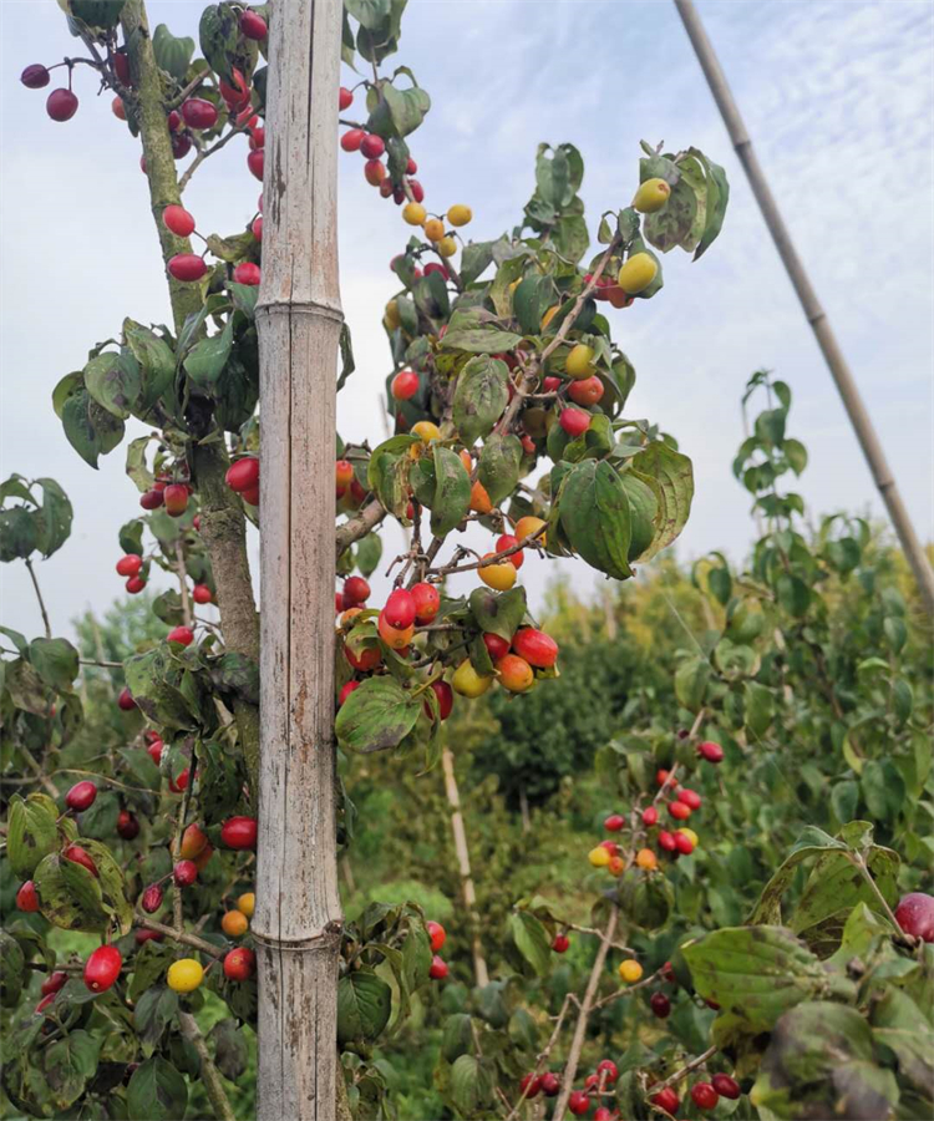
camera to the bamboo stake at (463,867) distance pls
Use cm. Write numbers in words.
two hundred forty-seven centimetres
